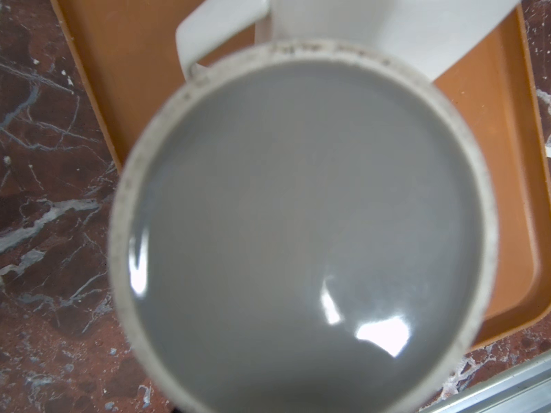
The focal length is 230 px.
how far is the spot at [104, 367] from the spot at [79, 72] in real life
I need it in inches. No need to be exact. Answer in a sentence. The distance separating the spot at [79, 72] and the spot at [104, 367] is roughly 7 in.
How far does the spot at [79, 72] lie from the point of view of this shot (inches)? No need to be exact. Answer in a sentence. The camera is separated from the spot at [79, 72] by 5 in.
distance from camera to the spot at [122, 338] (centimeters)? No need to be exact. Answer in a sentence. The distance between the lens and the spot at [122, 338] is 16 cm.
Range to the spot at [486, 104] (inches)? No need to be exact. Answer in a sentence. From the lens, the spot at [486, 104] is about 6 in away.
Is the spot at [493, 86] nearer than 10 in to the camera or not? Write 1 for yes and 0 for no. 1
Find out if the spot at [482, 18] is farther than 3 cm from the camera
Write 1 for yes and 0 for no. 1
